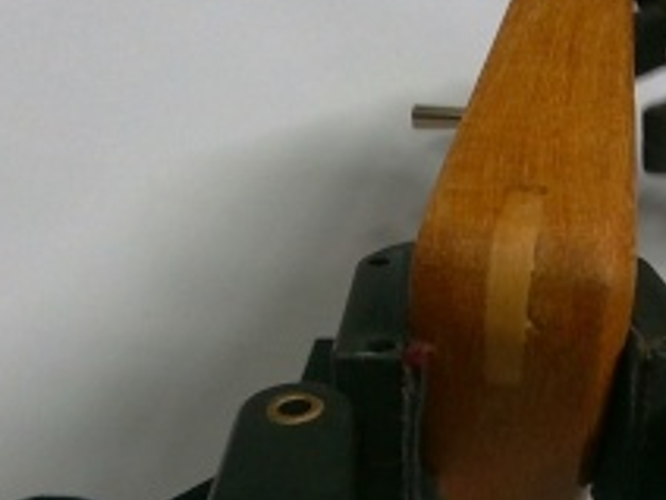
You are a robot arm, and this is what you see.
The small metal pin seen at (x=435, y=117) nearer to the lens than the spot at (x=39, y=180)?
no
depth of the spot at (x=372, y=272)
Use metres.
0.10
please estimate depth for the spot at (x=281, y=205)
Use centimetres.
23
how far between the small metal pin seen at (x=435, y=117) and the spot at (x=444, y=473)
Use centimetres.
22
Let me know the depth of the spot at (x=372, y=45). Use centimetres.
32
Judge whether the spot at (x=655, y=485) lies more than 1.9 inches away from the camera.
yes
